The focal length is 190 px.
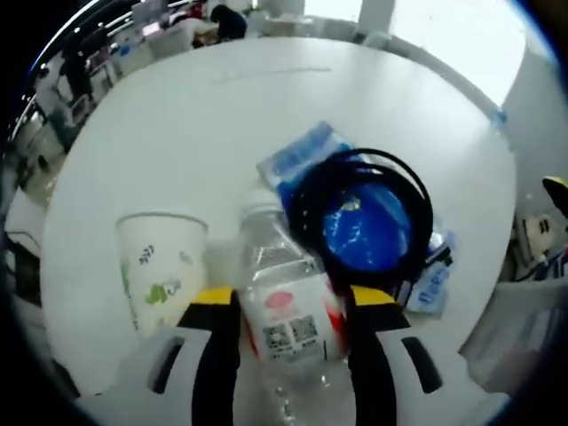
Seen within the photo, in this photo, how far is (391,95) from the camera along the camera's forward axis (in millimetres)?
347

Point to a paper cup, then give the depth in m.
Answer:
(160,267), 0.077 m

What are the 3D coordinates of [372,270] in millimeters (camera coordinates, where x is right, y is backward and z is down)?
(57, -119, 43)

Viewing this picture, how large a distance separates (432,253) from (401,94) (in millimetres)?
463

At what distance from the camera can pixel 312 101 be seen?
10.70 inches

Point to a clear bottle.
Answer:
(288, 311)

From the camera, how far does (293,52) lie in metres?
0.463

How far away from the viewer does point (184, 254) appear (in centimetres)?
8.8

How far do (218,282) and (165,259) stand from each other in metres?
0.059

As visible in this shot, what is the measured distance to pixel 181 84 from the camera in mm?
310

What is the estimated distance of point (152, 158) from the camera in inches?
7.45

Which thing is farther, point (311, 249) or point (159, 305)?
point (311, 249)

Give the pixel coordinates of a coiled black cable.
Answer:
(359, 217)

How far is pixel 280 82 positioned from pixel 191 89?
0.186 m

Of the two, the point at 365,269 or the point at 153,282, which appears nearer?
the point at 153,282

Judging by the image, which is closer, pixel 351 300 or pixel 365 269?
pixel 351 300

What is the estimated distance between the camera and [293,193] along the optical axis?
0.489 ft

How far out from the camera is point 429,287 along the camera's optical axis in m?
0.121

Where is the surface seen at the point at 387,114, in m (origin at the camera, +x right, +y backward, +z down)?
(0.177, -0.284, -0.175)

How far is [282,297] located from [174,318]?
0.193 feet
